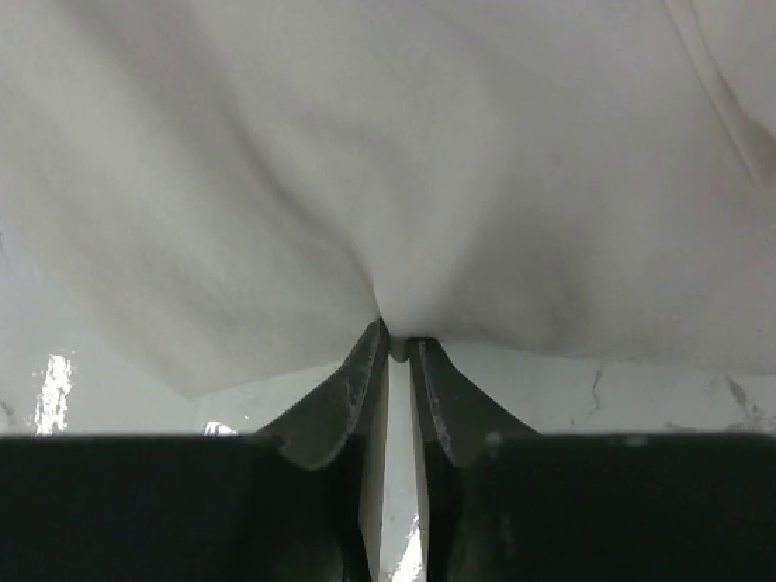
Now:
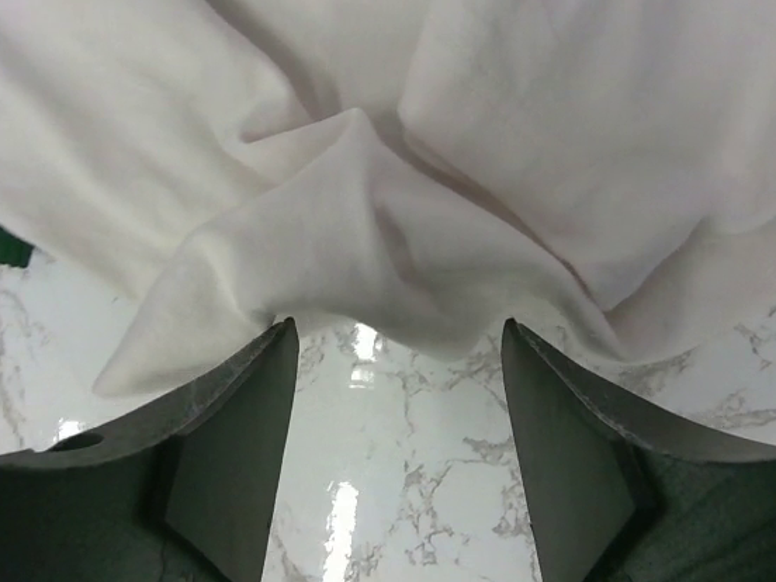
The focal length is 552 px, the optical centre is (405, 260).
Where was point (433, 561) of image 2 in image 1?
hidden
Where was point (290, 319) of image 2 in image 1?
moved
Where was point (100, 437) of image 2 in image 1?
on the gripper
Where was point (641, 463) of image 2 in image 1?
on the gripper
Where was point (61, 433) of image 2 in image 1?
[34, 362]
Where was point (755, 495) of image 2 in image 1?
on the gripper
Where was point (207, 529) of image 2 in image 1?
on the gripper
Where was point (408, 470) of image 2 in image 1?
hidden
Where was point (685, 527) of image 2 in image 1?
on the gripper
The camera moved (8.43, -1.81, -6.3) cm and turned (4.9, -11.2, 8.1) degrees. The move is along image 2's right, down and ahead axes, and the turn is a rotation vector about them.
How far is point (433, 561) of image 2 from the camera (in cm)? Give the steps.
In image 1: hidden, so can't triangulate
Estimated depth ~ 20.4 cm
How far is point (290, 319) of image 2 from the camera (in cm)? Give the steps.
In image 1: it moved, so can't triangulate
Estimated depth ~ 14.7 cm
